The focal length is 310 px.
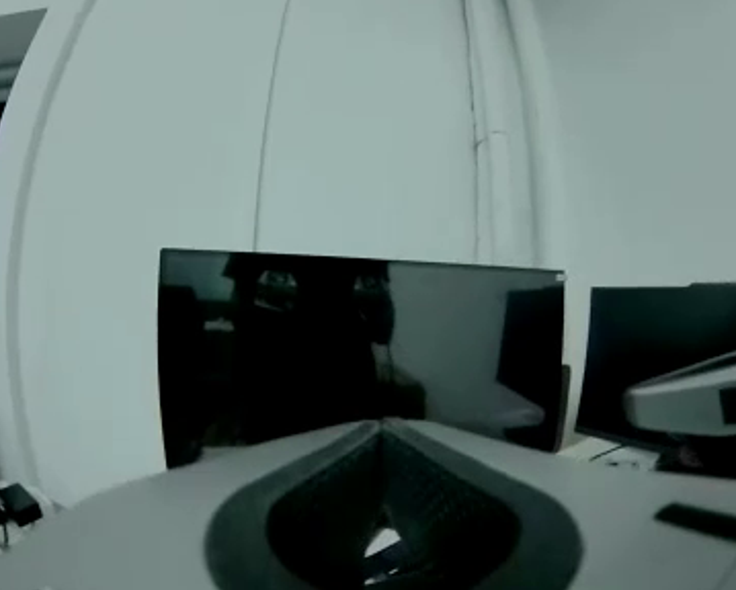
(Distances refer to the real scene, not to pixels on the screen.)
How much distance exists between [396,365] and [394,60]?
72.4 cm

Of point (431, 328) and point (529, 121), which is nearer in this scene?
point (431, 328)

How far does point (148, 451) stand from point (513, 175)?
3.484ft

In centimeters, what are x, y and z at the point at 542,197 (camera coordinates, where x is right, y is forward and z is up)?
(48.2, 75.6, 26.6)

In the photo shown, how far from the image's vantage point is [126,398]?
46.8 centimetres

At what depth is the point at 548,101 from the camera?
740 millimetres

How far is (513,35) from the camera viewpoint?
779 mm

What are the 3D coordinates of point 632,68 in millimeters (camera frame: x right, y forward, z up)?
(832, 634, 703)

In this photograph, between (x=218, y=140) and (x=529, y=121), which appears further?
(x=529, y=121)

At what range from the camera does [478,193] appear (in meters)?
0.713

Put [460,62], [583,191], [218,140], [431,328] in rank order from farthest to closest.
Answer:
[583,191], [460,62], [218,140], [431,328]

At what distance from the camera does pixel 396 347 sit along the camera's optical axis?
1.302 ft

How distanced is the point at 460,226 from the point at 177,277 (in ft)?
2.006

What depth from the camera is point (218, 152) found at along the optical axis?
521 millimetres

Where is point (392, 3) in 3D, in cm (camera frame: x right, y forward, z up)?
(6.2, 64.1, 80.2)

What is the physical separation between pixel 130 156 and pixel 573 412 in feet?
4.210

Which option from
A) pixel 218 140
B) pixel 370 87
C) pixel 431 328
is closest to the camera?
pixel 431 328

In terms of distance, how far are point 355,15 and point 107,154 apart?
2.163 feet

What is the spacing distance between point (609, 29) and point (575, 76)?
217 millimetres

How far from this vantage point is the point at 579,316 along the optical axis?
859 mm

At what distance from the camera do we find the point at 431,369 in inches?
16.32

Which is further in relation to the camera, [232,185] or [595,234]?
[595,234]

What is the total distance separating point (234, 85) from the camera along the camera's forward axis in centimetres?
52.2
